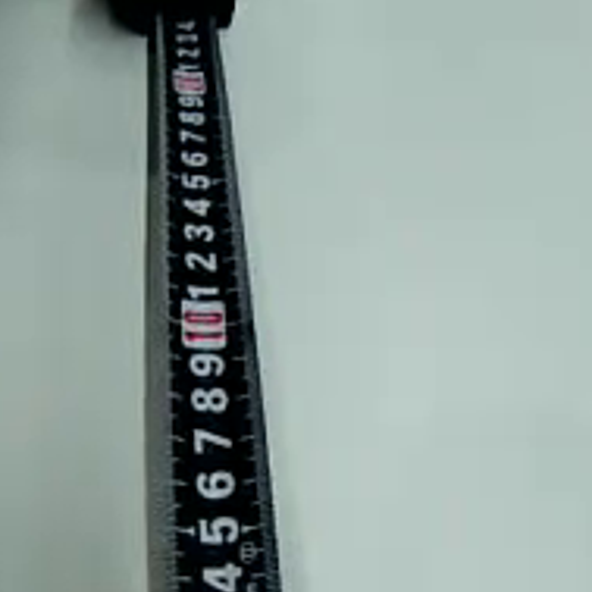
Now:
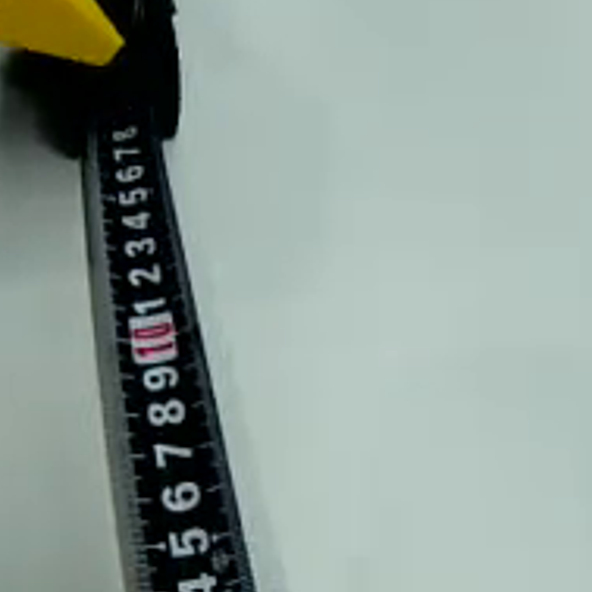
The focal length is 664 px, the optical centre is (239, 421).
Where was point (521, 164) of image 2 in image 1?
[518, 96]
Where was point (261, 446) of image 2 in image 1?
[275, 263]
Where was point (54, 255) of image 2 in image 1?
[115, 120]
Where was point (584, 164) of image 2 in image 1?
[574, 103]
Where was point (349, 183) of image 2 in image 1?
[368, 91]
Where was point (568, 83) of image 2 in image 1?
[569, 44]
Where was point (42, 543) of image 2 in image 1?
[78, 322]
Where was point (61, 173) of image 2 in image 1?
[126, 65]
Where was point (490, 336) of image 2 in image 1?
[476, 209]
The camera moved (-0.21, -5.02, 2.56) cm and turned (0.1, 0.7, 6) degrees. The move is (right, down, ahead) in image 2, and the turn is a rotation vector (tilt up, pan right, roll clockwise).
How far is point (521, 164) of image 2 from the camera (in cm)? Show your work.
In image 1: (518, 96)
Lens distortion: too large to triangulate
Depth: about 19.3 cm
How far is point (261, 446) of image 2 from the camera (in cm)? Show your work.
In image 1: (275, 263)
Lens distortion: small
Corrected for the turn = (275, 263) rotated by (-0.1, -0.7, -6) degrees = (250, 262)
Shift in y = 262 - 446 = -184 px
Pixels from centre = 262 - 421 = -159 px
Depth = (focal length * move down - pixels from centre * move ahead) / shift = (664 * (-5.02) - (-159) * 2.56) / (-184) = (-3333.28 - (-407.04)) / (-184) = -2926.24 / (-184) = 15.9 cm
